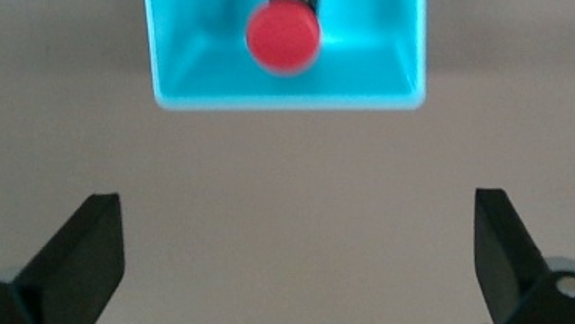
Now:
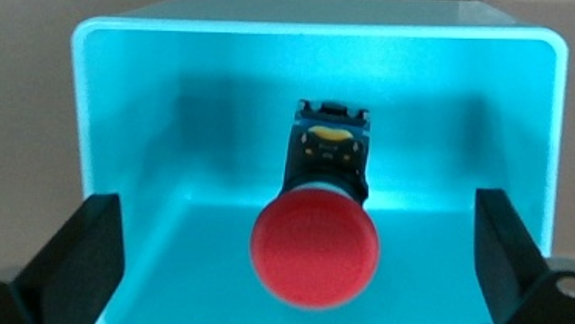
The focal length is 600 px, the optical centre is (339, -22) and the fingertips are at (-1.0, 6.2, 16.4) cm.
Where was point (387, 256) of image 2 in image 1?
[333, 63]
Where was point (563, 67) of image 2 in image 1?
out of view
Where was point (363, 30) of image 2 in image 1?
out of view
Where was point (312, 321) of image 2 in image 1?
[287, 85]
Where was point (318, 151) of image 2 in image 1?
out of view
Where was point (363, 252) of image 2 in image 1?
[309, 34]
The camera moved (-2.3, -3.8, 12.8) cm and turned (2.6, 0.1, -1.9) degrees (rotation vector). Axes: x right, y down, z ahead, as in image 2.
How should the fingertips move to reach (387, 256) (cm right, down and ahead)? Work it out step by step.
In image 1: (333, 63)
Lens distortion: small
With the camera's turn undone = (333, 63) rotated by (-2.6, -0.1, 1.9) degrees = (329, 91)
Shift in y = 91 - 256 = -165 px
Pixels from centre = 91 - (-22) = 113 px
Depth = (focal length * move down - pixels from centre * move ahead) / shift = (600 * (-3.8) - 113 * 12.8) / (-165) = (-2280 - 1446.4) / (-165) = -3726.4 / (-165) = 22.6 cm
Right of the camera = (x - centre x) * depth / focal length = (387 - 339) * 22.6 / 600 = 1.8 cm
Down from the camera = (y - centre y) * depth / focal length = (256 - (-22)) * 22.6 / 600 = 10.5 cm
Offset = (right, down, depth) - fingertips = (1.8, 10.5, 22.6) - (-1.0, 6.2, 16.4) = (2.8, 4.3, 6.2) cm
Between the fingers? no
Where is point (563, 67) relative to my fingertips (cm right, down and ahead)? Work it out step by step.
In image 1: out of view, so can't triangulate
Depth by eye: about 17.0 cm
Right of the camera = (x - centre x) * depth / focal length = (563 - 339) * 17.0 / 600 = 6.3 cm
Down from the camera = (y - centre y) * depth / focal length = (67 - (-22)) * 17.0 / 600 = 2.5 cm
Offset = (right, down, depth) - fingertips = (6.3, 2.5, 17.0) - (-1.0, 6.2, 16.4) = (7.3, -3.7, 0.6) cm
Between the fingers? no
